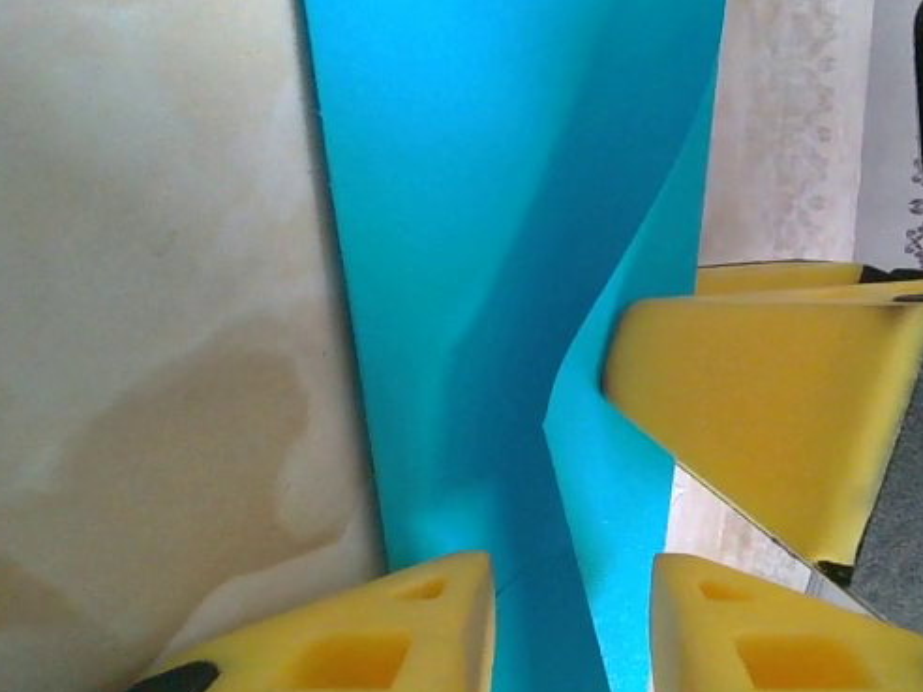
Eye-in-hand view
Operator: From where the fingers are now, what move reaches the teal paper located at [513, 49]? Give all three directions. Measure in meters. Use signs: + is left and up and forward.
Robot: [0.008, 0.061, 0.037]
